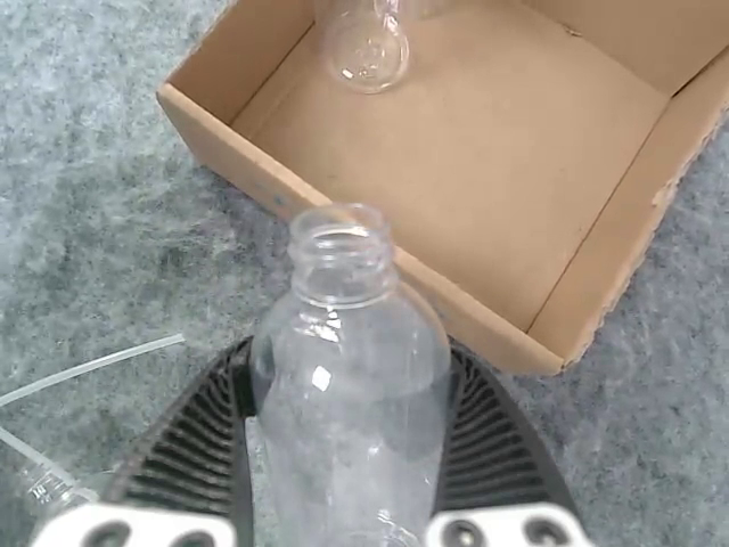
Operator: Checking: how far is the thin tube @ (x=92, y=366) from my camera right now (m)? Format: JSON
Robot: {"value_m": 0.199}
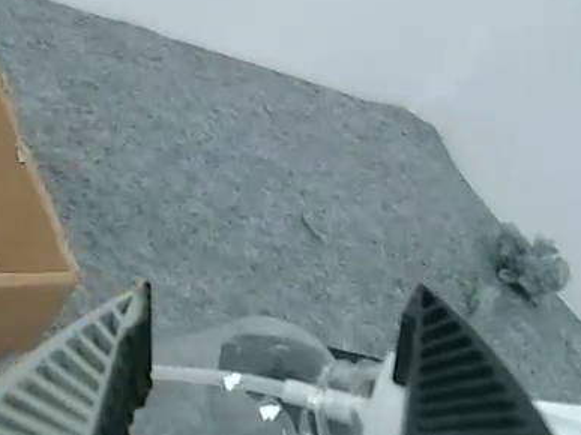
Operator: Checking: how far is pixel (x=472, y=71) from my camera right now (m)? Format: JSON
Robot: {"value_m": 0.856}
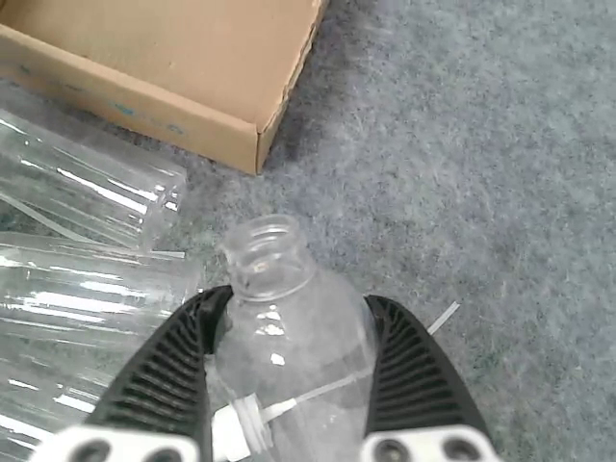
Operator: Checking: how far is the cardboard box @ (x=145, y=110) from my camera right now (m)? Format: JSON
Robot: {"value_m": 0.184}
